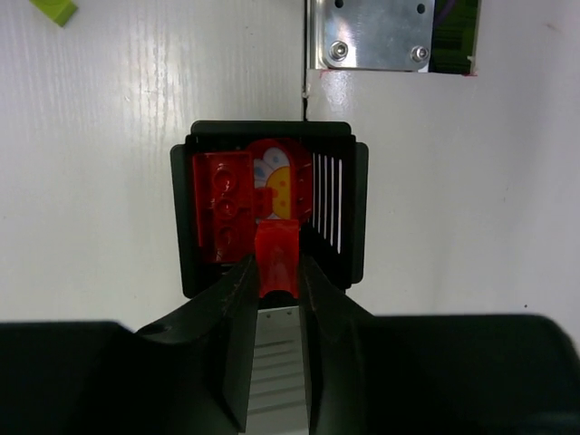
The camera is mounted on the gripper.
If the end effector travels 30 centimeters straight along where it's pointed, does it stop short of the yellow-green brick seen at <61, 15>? no
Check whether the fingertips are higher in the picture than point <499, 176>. No.
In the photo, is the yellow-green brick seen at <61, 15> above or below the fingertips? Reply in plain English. In the photo, the yellow-green brick seen at <61, 15> is above the fingertips.
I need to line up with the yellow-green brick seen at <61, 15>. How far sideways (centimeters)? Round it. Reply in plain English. Measured sideways from the fingers, the position of the yellow-green brick seen at <61, 15> is 13 centimeters left.
